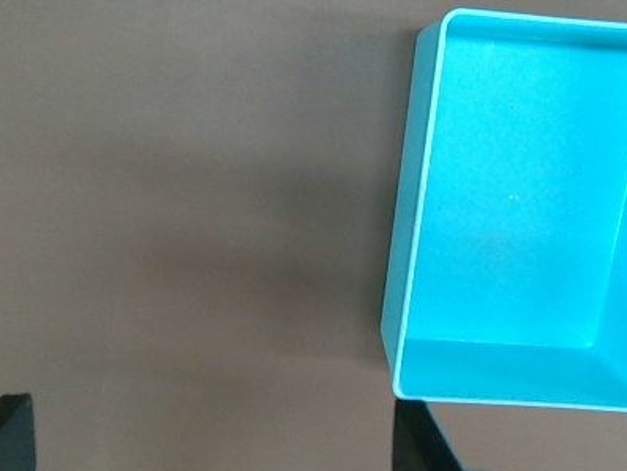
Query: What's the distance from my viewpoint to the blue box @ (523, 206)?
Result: Approx. 0.595 meters.
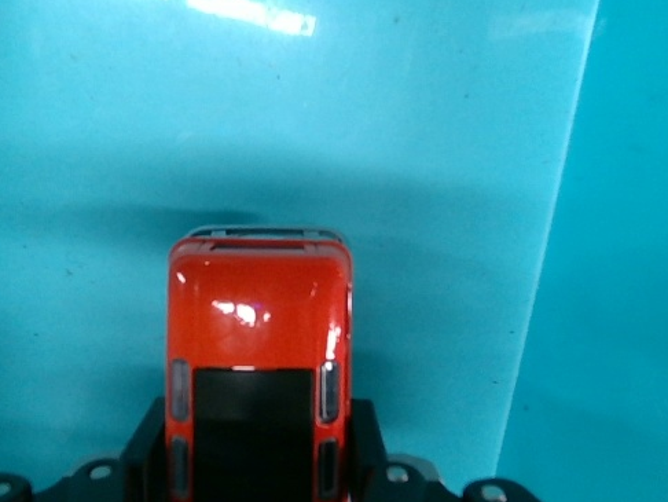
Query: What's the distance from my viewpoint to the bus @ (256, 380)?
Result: Approx. 0.128 meters.
